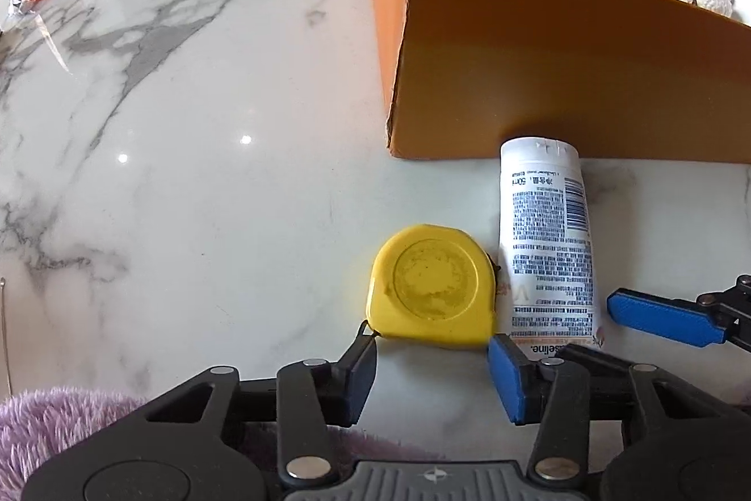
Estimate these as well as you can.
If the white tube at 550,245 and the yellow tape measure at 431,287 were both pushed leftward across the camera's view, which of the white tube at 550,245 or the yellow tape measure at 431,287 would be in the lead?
The yellow tape measure.

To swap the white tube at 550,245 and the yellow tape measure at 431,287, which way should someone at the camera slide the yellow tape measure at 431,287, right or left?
Right.

